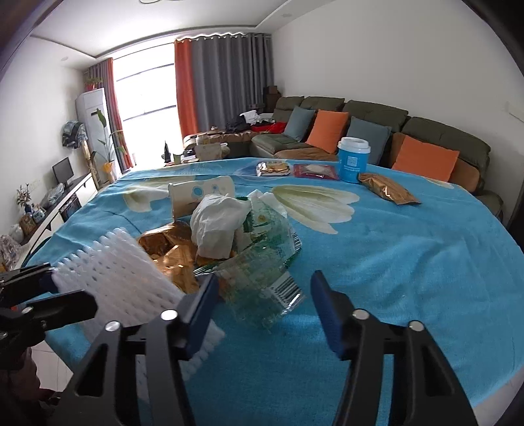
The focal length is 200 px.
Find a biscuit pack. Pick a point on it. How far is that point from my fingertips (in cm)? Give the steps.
Where the fingertips would meet: pixel (265, 283), depth ≈ 12.9 cm
Biscuit pack: pixel (273, 168), depth ≈ 37.1 cm
Ahead = object depth - fingertip depth = 37.1 - 12.9 = 24.2 cm
Right of the fingertips ≈ 1.7 cm
Down from the fingertips ≈ -14.7 cm
Straight-line distance = √(ahead² + right² + down²) = √(24.2² + 1.7² + (-14.7)²) = 28.4 cm
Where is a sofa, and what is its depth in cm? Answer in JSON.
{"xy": [376, 118], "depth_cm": 129.8}
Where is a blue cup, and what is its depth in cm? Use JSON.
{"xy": [354, 159], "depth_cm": 31.1}
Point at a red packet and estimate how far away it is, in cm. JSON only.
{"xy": [316, 170], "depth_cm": 36.5}
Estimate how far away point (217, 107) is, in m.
3.221
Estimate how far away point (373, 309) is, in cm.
13.7
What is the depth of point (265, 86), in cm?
323.6
